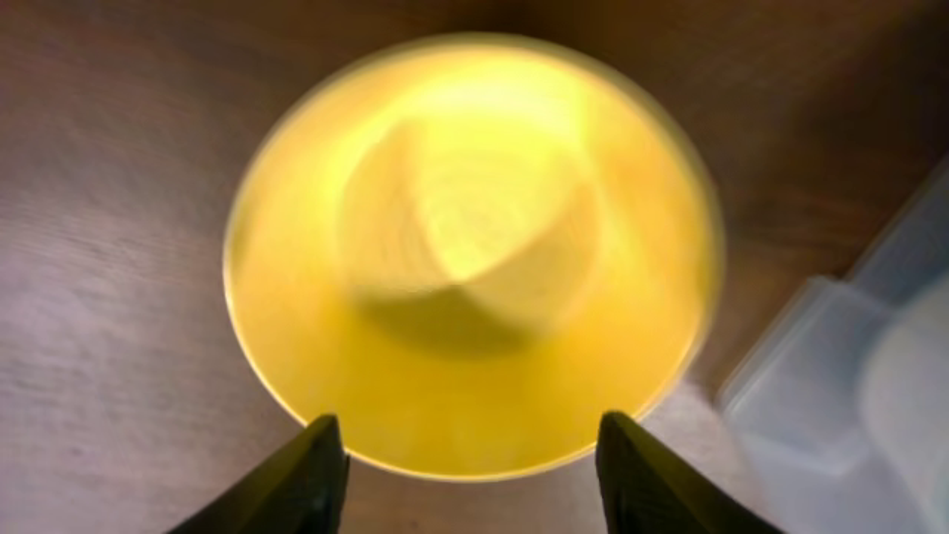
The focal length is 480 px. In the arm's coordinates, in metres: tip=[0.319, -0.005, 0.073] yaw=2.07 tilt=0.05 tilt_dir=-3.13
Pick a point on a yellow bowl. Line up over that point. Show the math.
Yellow bowl: pixel (472, 246)
Spot straight below the gripper: (469, 273)
Gap right in the image: about 0.001 m
Gap up in the image: about 0.010 m
Image right, in the arm's axes = (cos(yaw), sin(yaw)) = (cos(2.07), sin(2.07)) = (-0.479, 0.878)
Image up, in the arm's axes = (-sin(yaw), cos(yaw)) = (-0.878, -0.479)
Move = gap right * image right + gap up * image up = 0.001 * (-0.479, 0.878) + 0.010 * (-0.878, -0.479) = (-0.009, -0.004) m
Goal = tip + move = (0.319, -0.005) + (-0.009, -0.004) = (0.310, -0.009) m
Distance to move = sqrt((-0.009)^2 + (-0.004)^2) = 0.010 m
Lined up already (within 0.02 m)? 0.010 < 0.02, so yes
